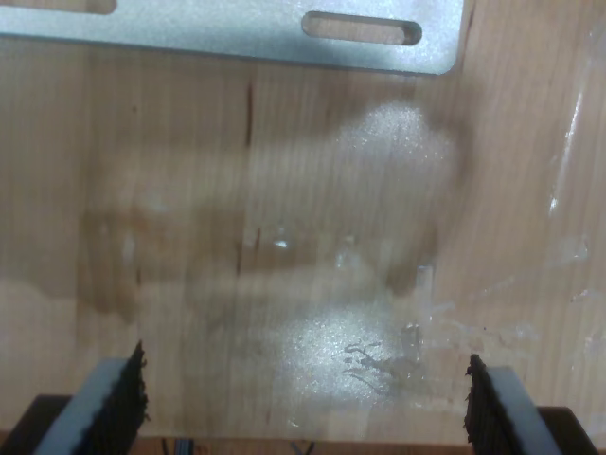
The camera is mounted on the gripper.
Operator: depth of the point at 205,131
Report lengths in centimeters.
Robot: I'd say 15.9cm.
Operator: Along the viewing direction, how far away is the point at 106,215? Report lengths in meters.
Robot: Estimated at 0.160m.
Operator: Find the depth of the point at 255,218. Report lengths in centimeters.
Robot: Depth: 16.5cm.
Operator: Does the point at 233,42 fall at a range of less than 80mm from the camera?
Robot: no
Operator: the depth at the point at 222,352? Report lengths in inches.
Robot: I'd estimate 6.8in.
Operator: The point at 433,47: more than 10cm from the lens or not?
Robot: yes
